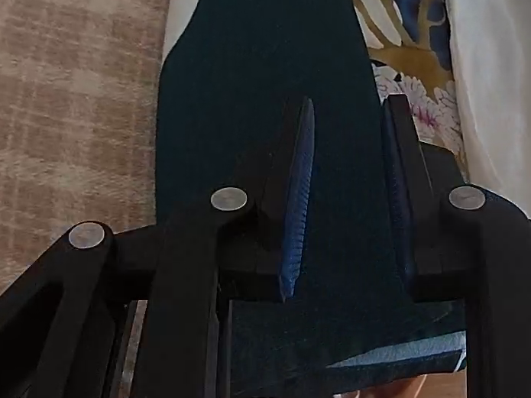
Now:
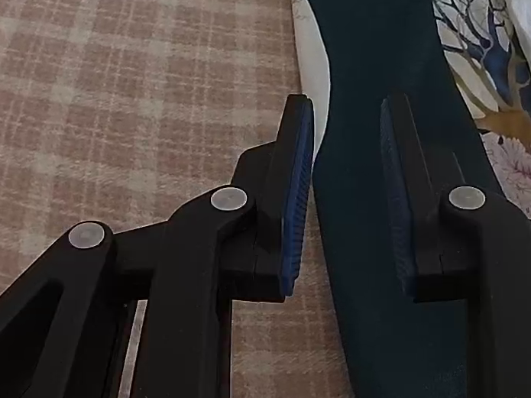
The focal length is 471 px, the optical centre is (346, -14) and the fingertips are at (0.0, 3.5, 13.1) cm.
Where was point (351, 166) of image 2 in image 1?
[229, 82]
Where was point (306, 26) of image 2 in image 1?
out of view
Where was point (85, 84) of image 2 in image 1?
out of view
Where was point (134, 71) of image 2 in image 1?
out of view
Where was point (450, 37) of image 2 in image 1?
out of view
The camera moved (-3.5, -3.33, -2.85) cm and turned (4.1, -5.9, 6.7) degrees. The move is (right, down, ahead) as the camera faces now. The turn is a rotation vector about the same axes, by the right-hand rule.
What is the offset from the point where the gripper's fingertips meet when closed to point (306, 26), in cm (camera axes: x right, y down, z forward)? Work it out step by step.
In image 1: out of view, so can't triangulate
Depth ≈ 28.0 cm
Right of the camera = (x - centre x) * depth / focal length = (306 - 346) * 28.0 / 471 = -2.4 cm
Down from the camera = (y - centre y) * depth / focal length = (26 - (-14)) * 28.0 / 471 = 2.4 cm
Offset = (right, down, depth) - fingertips = (-2.4, 2.4, 28.0) - (0.0, 3.5, 13.1) = (-2.4, -1.1, 14.9) cm
Between the fingers? no
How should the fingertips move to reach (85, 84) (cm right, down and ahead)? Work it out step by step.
In image 1: out of view, so can't triangulate
Depth ≈ 21.4 cm
Right of the camera ≈ -13.6 cm
Down from the camera ≈ 5.1 cm
Offset = (right, down, depth) - fingertips = (-13.6, 5.1, 21.4) - (0.0, 3.5, 13.1) = (-13.6, 1.6, 8.3) cm
Between the fingers? no
